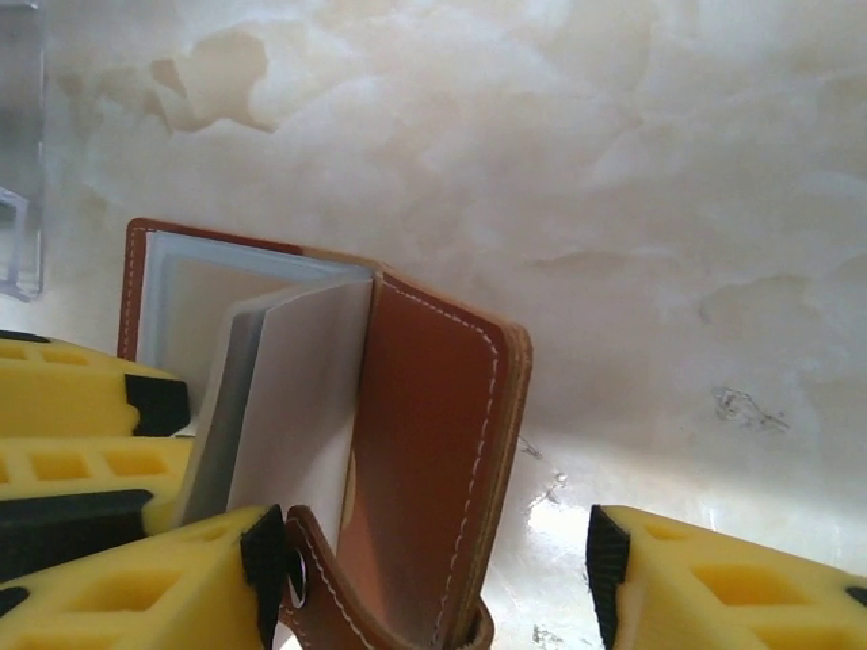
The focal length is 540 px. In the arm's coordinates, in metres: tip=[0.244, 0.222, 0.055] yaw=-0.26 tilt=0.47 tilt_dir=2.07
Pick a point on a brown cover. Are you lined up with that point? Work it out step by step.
Brown cover: pixel (443, 379)
Spot straight below the gripper: (452, 510)
Offset right in the image ~ -0.004 m
Offset up in the image ~ 0.024 m
Image right, in the arm's axes = (cos(yaw), sin(yaw)) = (cos(-0.26), sin(-0.26)) = (0.966, -0.257)
Image up, in the arm's axes = (-sin(yaw), cos(yaw)) = (0.257, 0.966)
Move = offset right * image right + offset up * image up = -0.004 * (0.966, -0.257) + 0.024 * (0.257, 0.966) = (0.002, 0.024) m
New position = tip + move = (0.244, 0.222) + (0.002, 0.024) = (0.246, 0.246) m
Distance to move = sqrt(0.002**2 + 0.024**2) = 0.024 m
Lined up (within 0.02 m)? 0.024 >= 0.02, so no
